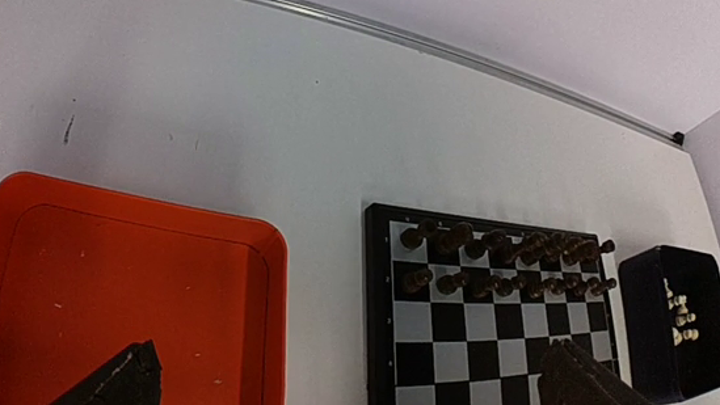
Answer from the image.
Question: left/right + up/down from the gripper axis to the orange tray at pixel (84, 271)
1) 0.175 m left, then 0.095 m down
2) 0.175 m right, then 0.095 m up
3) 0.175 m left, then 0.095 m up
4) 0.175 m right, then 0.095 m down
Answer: 1)

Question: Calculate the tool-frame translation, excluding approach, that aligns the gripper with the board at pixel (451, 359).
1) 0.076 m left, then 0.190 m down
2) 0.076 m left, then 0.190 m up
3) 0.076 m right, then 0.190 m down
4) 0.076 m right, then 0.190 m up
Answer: 3)

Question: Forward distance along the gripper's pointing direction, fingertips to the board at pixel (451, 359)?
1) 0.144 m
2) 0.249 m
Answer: 1)

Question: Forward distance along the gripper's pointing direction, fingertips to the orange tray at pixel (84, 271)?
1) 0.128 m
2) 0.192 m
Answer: 1)

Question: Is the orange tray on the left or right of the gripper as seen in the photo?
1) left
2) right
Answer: 1)

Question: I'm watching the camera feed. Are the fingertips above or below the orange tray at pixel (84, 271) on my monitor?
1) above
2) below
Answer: 2)

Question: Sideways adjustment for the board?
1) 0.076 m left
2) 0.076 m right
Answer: 2)

